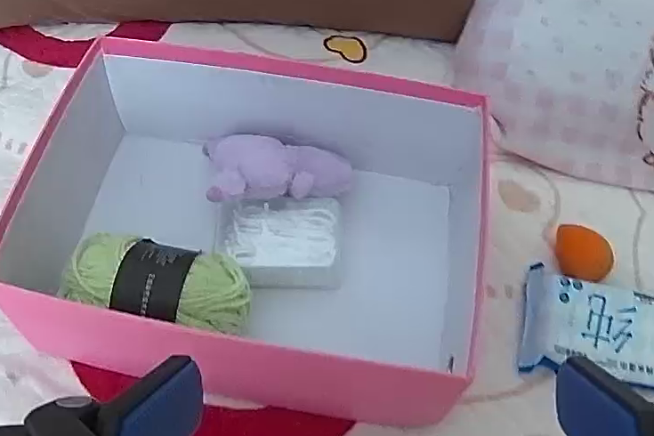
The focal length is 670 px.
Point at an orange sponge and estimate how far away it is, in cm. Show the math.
Pixel: (585, 248)
Endpoints: (551, 245), (614, 260)
Size in pixels = sqrt((614 - 551)^2 + (260 - 245)^2) = 65 px
True size: about 5.0 cm
Distance = focal length * true size / size in pixels = 670 * 5.0 / 65 = 51.5 cm
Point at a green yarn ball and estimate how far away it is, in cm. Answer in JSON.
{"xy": [156, 279], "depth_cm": 38.3}
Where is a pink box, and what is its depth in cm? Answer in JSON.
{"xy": [233, 364], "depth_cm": 36.4}
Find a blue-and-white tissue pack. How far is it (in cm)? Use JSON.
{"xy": [596, 330], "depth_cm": 45.6}
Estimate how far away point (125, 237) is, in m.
0.407
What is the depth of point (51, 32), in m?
0.585
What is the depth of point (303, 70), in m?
0.453
